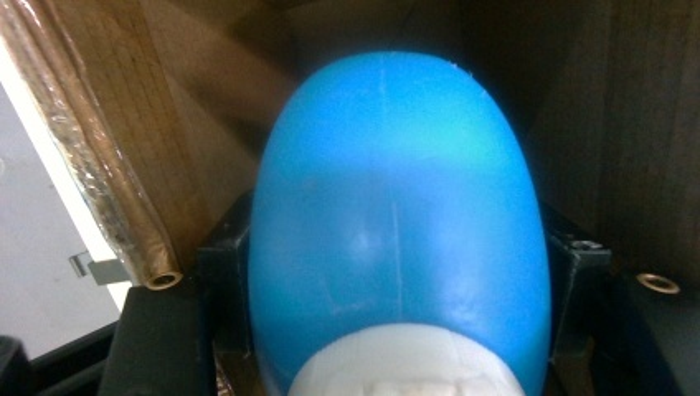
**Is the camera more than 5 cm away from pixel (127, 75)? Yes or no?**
Yes

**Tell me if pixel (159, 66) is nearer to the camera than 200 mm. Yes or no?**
Yes

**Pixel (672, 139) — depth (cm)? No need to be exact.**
6 cm

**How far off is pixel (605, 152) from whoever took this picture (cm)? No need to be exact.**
8 cm

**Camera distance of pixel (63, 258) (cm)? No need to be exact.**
109 cm

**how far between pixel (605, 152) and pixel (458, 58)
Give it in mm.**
127 mm

